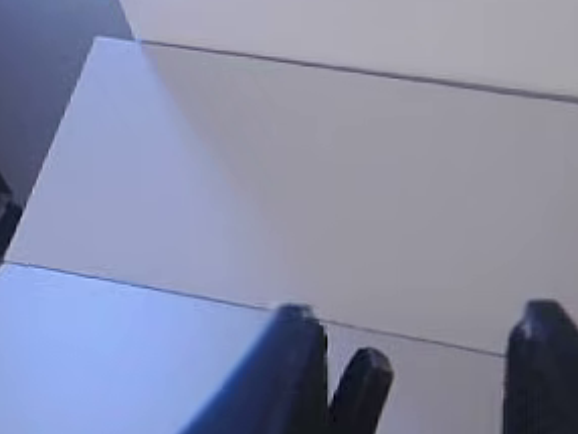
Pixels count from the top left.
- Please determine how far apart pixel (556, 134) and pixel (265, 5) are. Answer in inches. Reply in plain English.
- Taking depth into account, pixel (556, 134) and pixel (265, 5) are 19.9 inches apart.
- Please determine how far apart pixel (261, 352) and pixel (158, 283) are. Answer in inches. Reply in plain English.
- Taking depth into account, pixel (261, 352) and pixel (158, 283) are 57.0 inches apart.
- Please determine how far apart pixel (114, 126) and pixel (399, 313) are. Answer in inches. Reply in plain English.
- Taking depth into account, pixel (114, 126) and pixel (399, 313) are 23.6 inches apart.
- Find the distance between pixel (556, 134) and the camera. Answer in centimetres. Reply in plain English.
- In camera coordinates, pixel (556, 134) has a depth of 148.9 centimetres.
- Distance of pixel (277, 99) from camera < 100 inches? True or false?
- True
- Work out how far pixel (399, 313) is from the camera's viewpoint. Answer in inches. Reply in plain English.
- Measured from the camera, pixel (399, 313) is 56.1 inches away.
